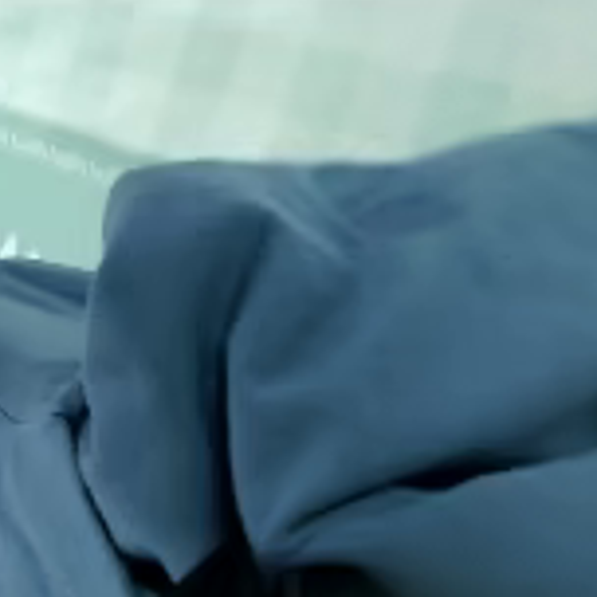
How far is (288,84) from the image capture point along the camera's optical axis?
18.86 inches

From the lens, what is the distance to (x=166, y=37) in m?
0.522

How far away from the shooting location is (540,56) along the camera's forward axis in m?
0.418

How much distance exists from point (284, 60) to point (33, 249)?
194 millimetres

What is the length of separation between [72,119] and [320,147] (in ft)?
0.567

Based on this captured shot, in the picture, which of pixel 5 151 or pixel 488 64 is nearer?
pixel 488 64

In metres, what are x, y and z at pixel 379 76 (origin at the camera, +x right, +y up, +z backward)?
(0.039, 0.109, -0.454)

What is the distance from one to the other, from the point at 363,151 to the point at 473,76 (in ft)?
0.202

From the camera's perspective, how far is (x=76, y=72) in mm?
553

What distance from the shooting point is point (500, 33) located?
1.407 feet

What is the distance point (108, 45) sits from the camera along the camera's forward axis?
0.543 metres

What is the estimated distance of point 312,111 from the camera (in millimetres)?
470

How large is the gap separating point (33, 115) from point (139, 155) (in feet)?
0.304

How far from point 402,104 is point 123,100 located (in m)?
0.176

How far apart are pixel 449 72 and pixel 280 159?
9.5 centimetres

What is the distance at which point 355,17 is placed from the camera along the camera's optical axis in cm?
46.5

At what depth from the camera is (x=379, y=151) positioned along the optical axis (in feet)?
1.473

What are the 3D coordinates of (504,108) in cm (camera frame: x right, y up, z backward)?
(9.4, 8.6, -42.3)

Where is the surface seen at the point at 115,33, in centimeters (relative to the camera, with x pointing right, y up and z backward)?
(-10.8, 15.6, -54.2)
